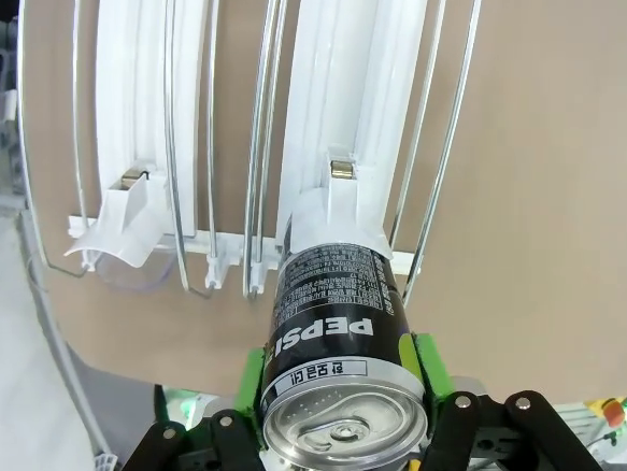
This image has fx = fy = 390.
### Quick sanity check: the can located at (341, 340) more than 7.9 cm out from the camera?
Yep

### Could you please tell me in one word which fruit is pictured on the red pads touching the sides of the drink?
Green

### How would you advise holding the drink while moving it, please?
Grip its sides firmly without crushing it.

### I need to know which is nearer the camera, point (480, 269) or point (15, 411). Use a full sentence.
Of point (15, 411) and point (480, 269), the one nearer the lens is point (480, 269).

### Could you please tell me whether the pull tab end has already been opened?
No, it's still sealed.

